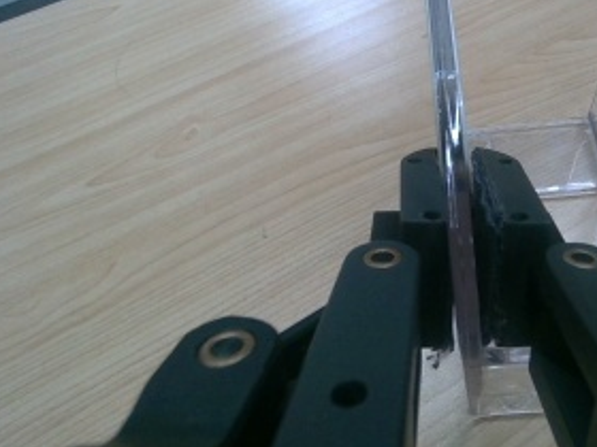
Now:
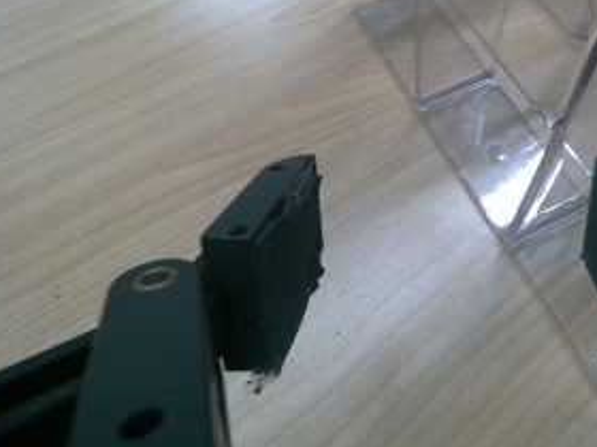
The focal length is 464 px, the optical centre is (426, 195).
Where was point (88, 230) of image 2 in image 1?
[285, 190]
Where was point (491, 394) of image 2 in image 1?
out of view
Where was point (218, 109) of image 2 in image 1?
[382, 104]
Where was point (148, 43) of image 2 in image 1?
[326, 53]
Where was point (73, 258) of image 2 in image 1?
[275, 209]
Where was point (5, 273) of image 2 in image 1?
[228, 217]
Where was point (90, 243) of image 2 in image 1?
[287, 199]
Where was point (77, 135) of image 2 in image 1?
[276, 120]
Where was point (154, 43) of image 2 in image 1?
[331, 53]
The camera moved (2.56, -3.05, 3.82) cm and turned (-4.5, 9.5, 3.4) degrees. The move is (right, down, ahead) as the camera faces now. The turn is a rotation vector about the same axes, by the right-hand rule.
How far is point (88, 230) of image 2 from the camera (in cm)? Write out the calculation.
In image 1: (285, 190)
Lens distortion: small
Corrected for the turn = (285, 190) rotated by (4.5, -9.5, -3.4) degrees = (194, 163)
Disparity in x = 194 - 88 = 106 px
Pixels from centre = 194 - 426 = -232 px
Depth = (focal length × move right - pixels from centre × move ahead) / disparity = (464 × 2.56 - (-232) × 3.82) / 106 = (1187.84 - (-886.24)) / 106 = 2074.08 / 106 = 19.6 cm
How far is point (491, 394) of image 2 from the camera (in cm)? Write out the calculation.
In image 1: out of view, so can't triangulate
Depth by eye ≈ 16.7 cm
